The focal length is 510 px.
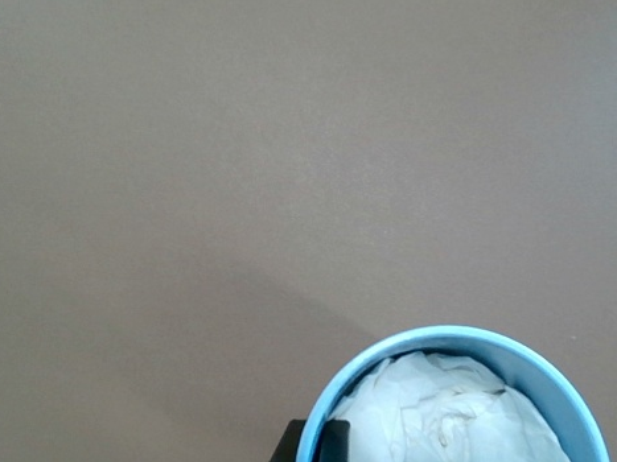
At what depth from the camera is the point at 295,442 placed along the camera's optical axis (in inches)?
5.65

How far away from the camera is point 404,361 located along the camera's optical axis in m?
0.156

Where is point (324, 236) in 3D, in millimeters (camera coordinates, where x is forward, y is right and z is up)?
(252, 8, -3)

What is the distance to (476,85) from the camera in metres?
0.253

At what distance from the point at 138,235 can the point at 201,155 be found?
5.2 cm

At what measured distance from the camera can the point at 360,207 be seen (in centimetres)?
25.1

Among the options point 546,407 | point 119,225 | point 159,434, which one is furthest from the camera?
point 119,225

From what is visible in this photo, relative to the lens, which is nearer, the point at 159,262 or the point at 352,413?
the point at 352,413

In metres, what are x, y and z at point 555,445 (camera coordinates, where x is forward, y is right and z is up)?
(0.137, 0.070, -0.061)

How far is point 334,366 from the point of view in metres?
0.240

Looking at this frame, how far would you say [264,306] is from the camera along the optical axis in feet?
0.821

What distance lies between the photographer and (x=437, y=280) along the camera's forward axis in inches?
9.42

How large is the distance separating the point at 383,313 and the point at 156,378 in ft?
0.379

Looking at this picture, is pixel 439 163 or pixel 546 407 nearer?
pixel 546 407

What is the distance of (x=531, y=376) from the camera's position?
0.141 m

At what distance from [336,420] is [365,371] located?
0.017 meters

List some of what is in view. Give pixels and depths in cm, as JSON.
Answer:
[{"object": "cup", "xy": [581, 444], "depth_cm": 13.3}]

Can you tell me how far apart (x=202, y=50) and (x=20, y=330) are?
0.172 metres
